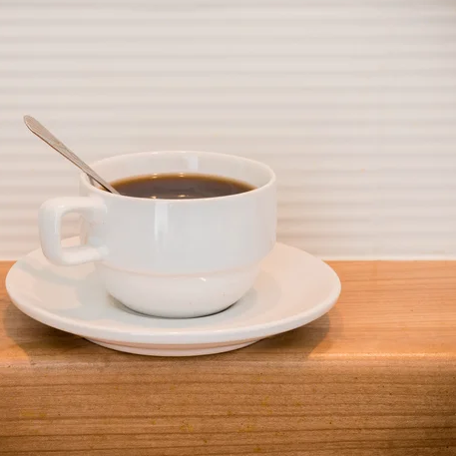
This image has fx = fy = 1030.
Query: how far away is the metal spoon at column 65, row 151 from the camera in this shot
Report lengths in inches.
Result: About 18.5 inches
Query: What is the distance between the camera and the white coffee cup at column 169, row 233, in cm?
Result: About 43.6 centimeters
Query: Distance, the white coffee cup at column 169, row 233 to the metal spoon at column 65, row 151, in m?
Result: About 0.069 meters
